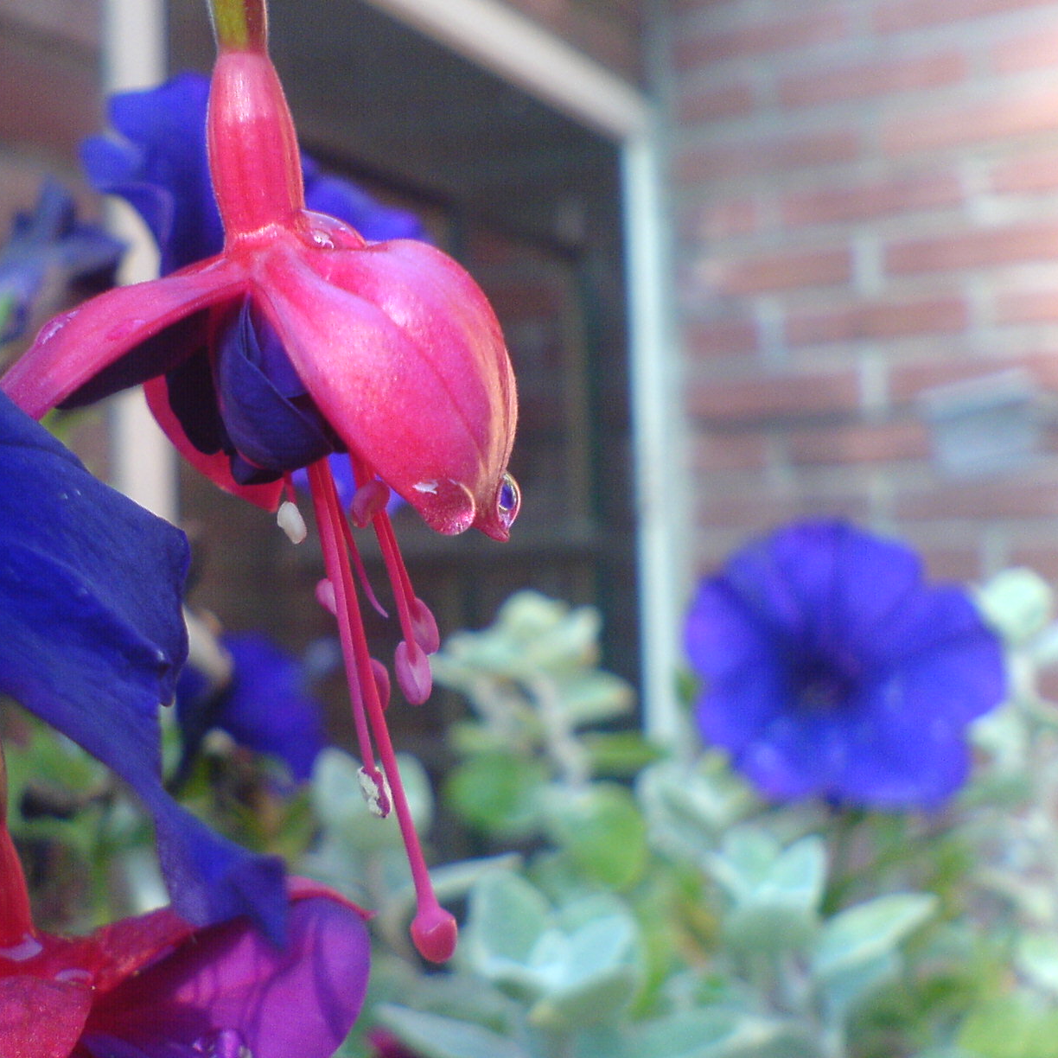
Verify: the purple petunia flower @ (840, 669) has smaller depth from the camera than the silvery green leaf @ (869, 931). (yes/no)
no

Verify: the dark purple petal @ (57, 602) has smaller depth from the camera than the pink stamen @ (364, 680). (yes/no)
yes

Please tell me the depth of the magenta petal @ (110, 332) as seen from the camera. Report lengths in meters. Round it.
around 0.12m

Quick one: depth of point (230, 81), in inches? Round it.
around 5in

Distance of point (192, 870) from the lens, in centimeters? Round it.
around 11cm

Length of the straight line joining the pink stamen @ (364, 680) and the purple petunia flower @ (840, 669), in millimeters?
around 256mm

